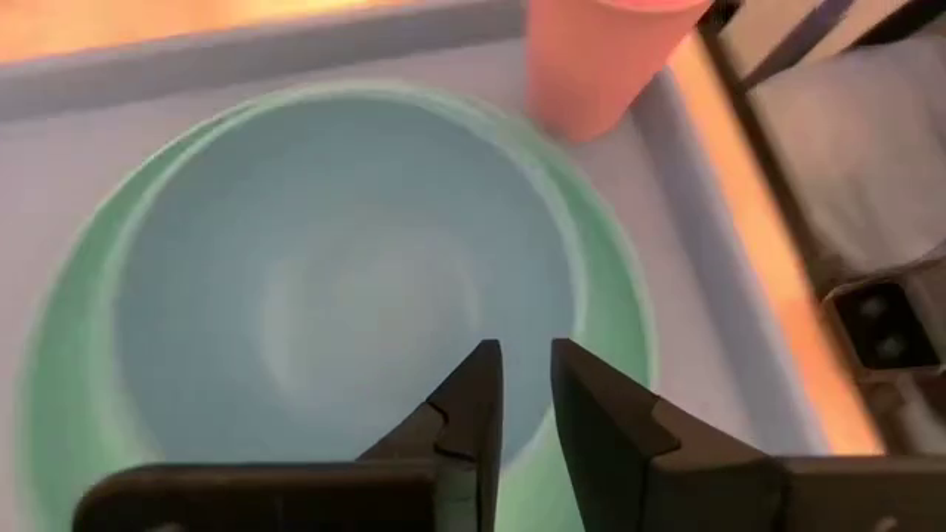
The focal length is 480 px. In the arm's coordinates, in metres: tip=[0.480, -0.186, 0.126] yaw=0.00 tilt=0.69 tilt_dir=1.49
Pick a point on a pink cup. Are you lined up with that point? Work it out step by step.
Pink cup: pixel (602, 42)
Where the gripper would land if it went straight down: (483, 398)
Gap right in the image: about 0.041 m
Gap up in the image: about 0.130 m
Image right, in the arm's axes = (cos(yaw), sin(yaw)) = (cos(0.00), sin(0.00)) = (1.000, 0.000)
Image up, in the arm's axes = (-sin(yaw), cos(yaw)) = (0.000, 1.000)
Move = gap right * image right + gap up * image up = 0.041 * (1.000, 0.000) + 0.130 * (0.000, 1.000) = (0.041, 0.130) m
New position = tip + move = (0.480, -0.186) + (0.041, 0.130) = (0.521, -0.056) m
Distance to move = sqrt(0.041^2 + 0.130^2) = 0.136 m
Lined up (within 0.02 m)? 0.136 >= 0.02, so no
